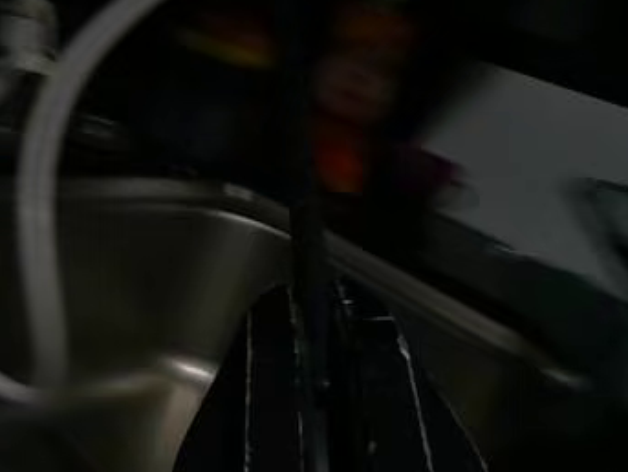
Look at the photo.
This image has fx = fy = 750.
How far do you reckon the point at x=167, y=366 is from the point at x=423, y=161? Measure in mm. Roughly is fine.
358
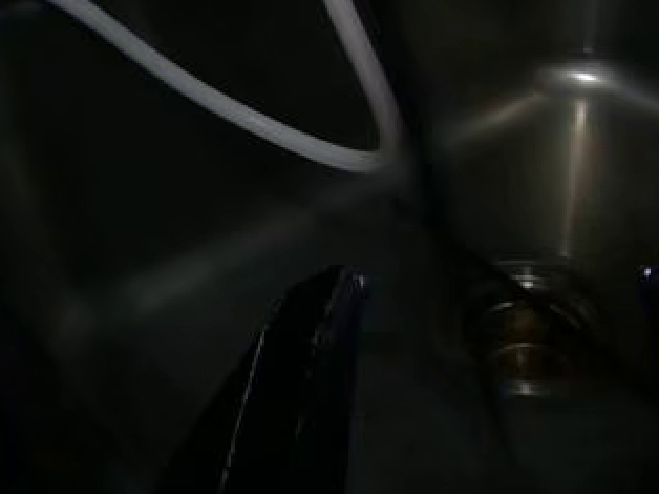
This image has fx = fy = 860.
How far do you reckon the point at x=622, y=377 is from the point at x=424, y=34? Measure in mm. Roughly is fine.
259
